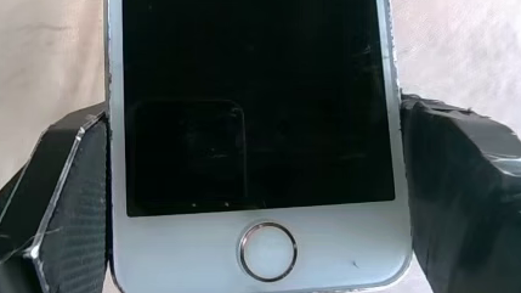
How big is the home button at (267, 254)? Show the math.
True size ≈ 1.0 cm
Endpoints: (267, 221), (267, 282)
Apparent size = 282 − 221 = 61 px
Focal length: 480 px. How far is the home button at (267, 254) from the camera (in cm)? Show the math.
Distance = focal length × true size ÷ apparent size = 480 × 1.0 ÷ 61 = 7.9 cm
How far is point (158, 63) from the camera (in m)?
0.089
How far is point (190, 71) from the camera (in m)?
0.090
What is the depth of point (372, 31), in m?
0.094
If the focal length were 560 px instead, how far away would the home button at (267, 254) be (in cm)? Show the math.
Distance = focal length × true size ÷ apparent size = 560 × 1.0 ÷ 61 = 9.2 cm
